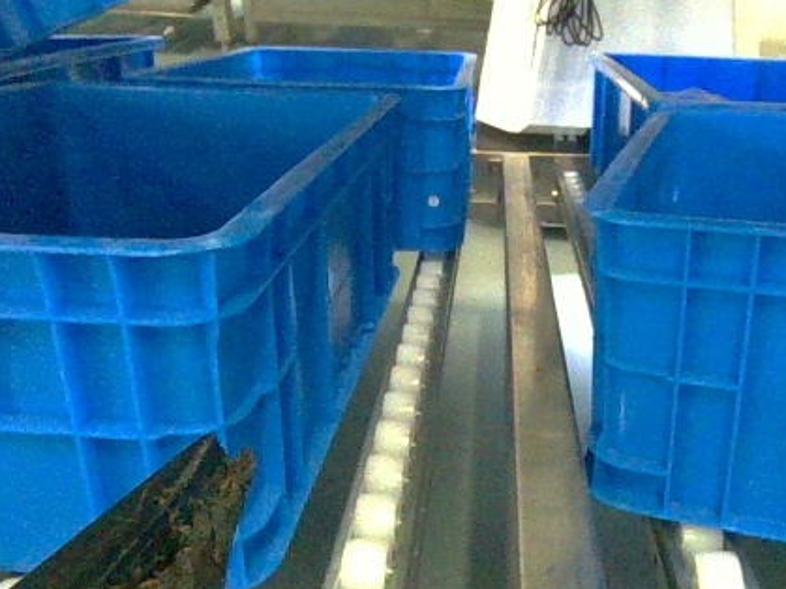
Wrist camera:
Prompt: Which way, and how far, should the hand shift sideways to be centered on the blue crate located at [128, 271]? No need to be exact.
Response: 5 inches left

Prompt: Along the gripper's pointing direction, would the blue crate located at [128, 271] lie beyond a 20 inches advance?
Response: no

